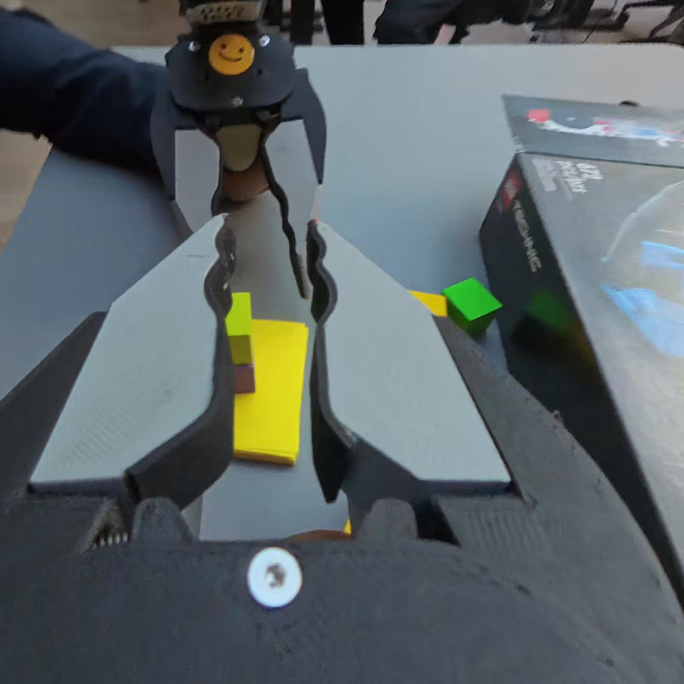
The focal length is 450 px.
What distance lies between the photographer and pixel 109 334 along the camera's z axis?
0.08m

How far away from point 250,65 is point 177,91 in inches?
1.76

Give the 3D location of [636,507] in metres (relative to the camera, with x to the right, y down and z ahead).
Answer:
(0.094, 0.051, 0.180)

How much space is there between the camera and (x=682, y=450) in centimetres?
18.9

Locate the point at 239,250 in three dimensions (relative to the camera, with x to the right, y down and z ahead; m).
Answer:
(-0.076, -0.067, 0.306)

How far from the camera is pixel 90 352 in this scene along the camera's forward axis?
0.261ft

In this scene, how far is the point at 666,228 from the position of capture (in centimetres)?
26.4

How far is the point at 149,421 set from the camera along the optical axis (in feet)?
0.23

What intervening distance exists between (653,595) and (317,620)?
4.0cm

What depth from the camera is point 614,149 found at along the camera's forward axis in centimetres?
30.3

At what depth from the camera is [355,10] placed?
5.393 ft

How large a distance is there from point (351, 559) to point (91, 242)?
31.0cm

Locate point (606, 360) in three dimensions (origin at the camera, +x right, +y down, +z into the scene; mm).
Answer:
(103, 4, 206)

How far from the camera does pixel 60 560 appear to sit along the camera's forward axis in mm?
55

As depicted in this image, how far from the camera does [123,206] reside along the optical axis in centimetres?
31.3
